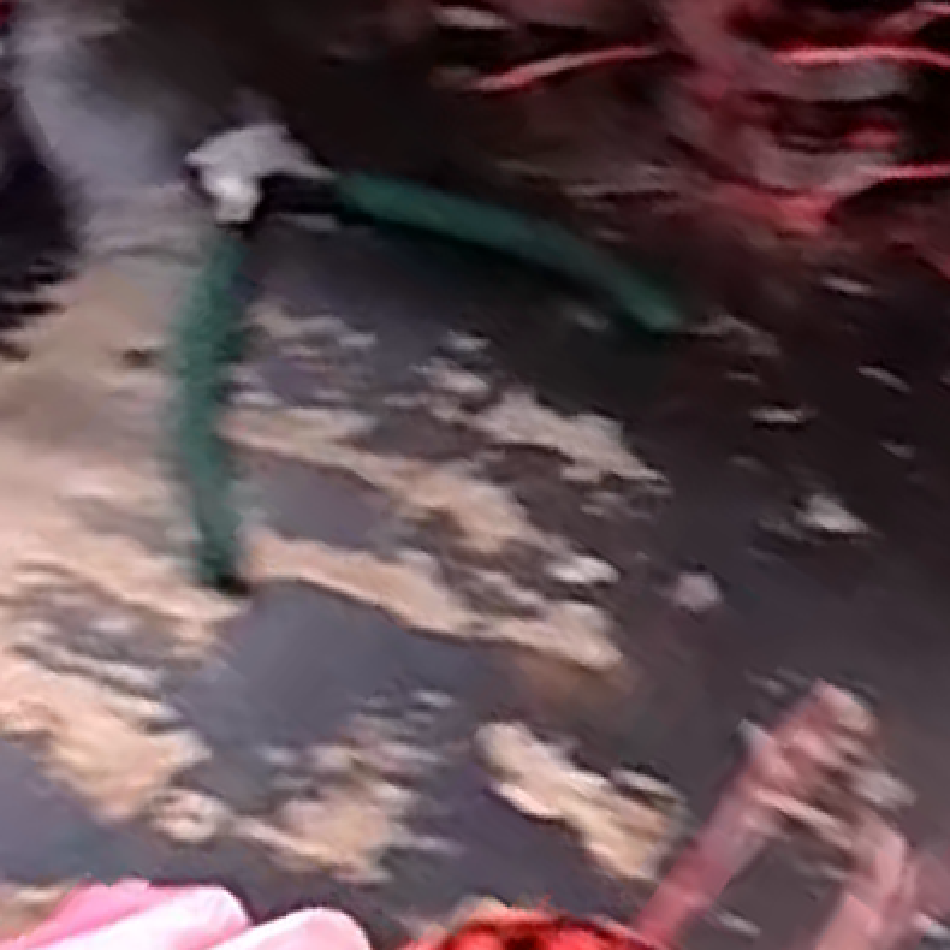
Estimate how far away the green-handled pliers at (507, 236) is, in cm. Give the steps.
Edges: (173, 327), (687, 327)
True size parallel to the image plane: about 13.7 cm
Apparent size = 687 - 173 = 514 px
Focal length: about 1920 px
Depth = focal length * true size / apparent size = 1920 * 13.7 / 514 = 51.2 cm
